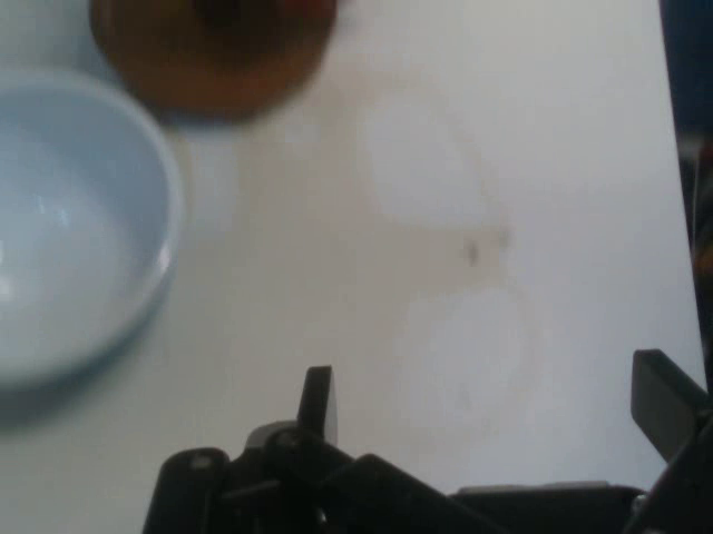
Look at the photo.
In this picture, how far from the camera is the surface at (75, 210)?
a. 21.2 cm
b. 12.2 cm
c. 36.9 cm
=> c. 36.9 cm
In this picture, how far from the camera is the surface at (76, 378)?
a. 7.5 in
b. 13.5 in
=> b. 13.5 in
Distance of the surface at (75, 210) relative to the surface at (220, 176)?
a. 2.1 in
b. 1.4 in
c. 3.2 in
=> c. 3.2 in
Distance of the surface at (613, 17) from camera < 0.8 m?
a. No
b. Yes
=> b. Yes
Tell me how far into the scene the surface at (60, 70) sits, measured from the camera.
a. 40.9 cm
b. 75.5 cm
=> a. 40.9 cm
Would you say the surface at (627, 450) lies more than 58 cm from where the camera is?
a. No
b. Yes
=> a. No
